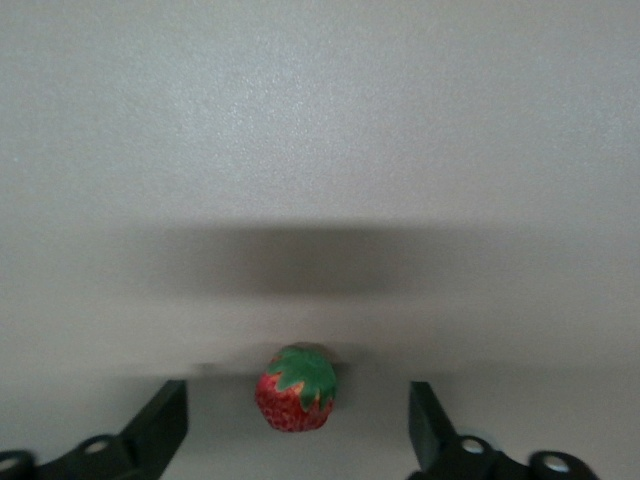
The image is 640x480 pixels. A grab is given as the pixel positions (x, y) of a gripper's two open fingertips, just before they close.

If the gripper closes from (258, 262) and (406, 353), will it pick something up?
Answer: No

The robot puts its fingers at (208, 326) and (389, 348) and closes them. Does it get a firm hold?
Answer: No

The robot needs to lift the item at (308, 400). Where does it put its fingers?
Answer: [[230, 376], [359, 379]]

